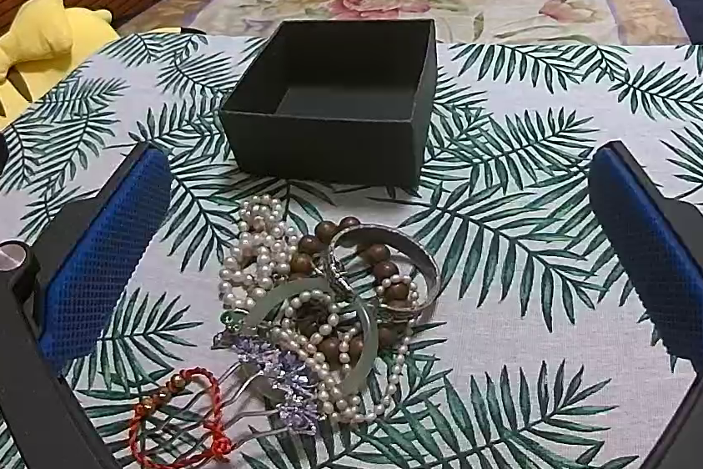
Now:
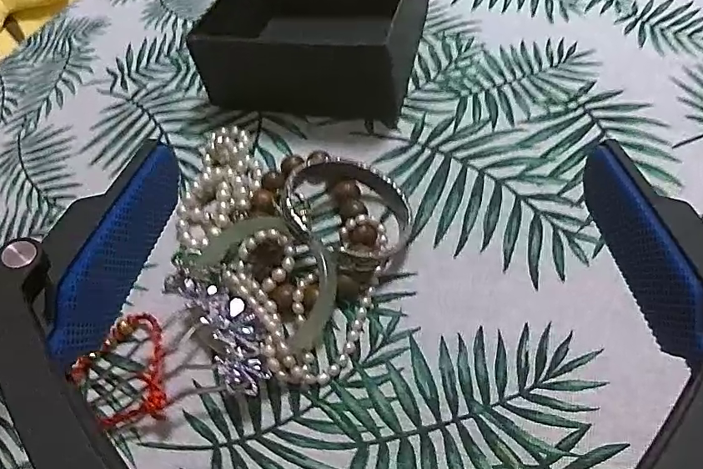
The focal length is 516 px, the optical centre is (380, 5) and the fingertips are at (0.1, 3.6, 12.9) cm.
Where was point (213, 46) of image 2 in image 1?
[243, 119]
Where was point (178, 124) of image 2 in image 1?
[209, 190]
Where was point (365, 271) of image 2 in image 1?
[401, 323]
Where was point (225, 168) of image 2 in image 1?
[262, 233]
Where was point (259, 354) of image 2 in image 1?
[314, 399]
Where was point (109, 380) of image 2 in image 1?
[167, 429]
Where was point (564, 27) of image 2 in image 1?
[564, 96]
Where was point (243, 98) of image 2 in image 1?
[272, 168]
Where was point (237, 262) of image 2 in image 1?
[282, 319]
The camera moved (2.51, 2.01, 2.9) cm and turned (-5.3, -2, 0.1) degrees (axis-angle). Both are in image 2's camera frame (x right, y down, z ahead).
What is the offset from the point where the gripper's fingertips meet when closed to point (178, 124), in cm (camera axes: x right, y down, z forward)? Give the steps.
In image 1: (209, 190)
Lens distortion: significant, but it mostly cancels in the depth
Corrected for the turn = (209, 190) rotated by (5.3, 2, -0.1) degrees = (233, 136)
Shift in x = 233 - 178 = 55 px
Pixels from centre = 233 - 380 = -147 px
Depth = (focal length * move right - pixels from centre * move ahead) / shift = (516 * 2.51 - (-147) * 2.9) / 55 = (1295.16 - (-426.3)) / 55 = 1721.46 / 55 = 31.3 cm
Right of the camera ≈ -13.2 cm
Down from the camera ≈ 7.8 cm
Offset = (right, down, depth) - fingertips = (-13.2, 7.8, 31.3) - (0.1, 3.6, 12.9) = (-13.3, 4.2, 18.4) cm
If I closed now, would that point be between the fingertips? no
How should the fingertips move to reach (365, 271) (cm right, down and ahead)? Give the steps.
In image 1: (401, 323)
Lens distortion: too large to triangulate
Estimated depth ≈ 20.4 cm
Right of the camera ≈ -0.7 cm
Down from the camera ≈ 11.6 cm
Offset = (right, down, depth) - fingertips = (-0.7, 11.6, 20.4) - (0.1, 3.6, 12.9) = (-0.8, 8.0, 7.5) cm
If I closed now, would that point be between the fingertips? no
